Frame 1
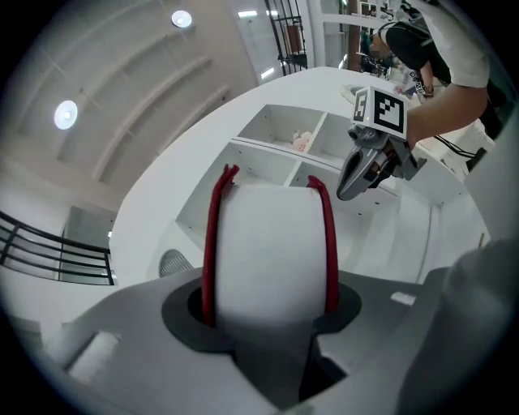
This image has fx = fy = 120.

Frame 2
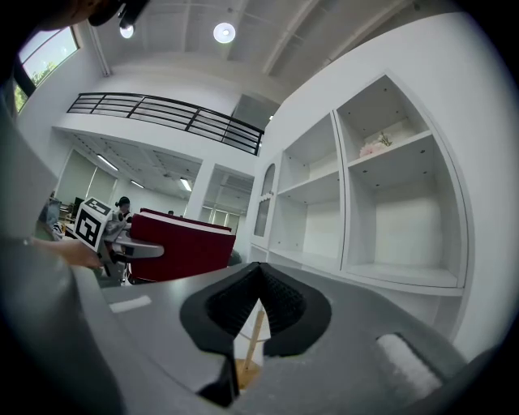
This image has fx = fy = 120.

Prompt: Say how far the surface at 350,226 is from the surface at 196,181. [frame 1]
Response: 66.2 centimetres

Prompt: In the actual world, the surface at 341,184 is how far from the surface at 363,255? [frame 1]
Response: 42.3 centimetres

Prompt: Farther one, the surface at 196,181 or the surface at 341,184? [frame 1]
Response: The surface at 196,181

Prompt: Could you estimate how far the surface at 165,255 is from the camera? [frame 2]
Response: 20.3 centimetres

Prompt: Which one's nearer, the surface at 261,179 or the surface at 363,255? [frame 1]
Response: The surface at 363,255

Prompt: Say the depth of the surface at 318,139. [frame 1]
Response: 41.2 centimetres

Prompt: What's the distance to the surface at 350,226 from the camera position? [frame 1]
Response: 45.2 centimetres

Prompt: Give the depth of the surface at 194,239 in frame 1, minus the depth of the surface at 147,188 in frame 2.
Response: -487.1 centimetres

